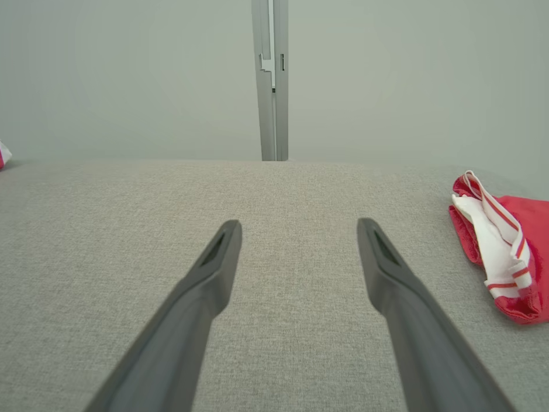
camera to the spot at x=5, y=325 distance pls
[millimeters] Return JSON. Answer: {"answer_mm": 221}
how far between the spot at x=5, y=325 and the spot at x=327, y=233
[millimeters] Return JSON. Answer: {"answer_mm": 279}
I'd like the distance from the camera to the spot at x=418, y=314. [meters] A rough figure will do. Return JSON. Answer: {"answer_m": 0.07}
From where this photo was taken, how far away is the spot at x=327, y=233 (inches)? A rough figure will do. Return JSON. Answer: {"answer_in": 12}
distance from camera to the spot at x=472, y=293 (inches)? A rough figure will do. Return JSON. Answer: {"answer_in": 9}
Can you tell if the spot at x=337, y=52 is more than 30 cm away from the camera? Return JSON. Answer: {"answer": true}
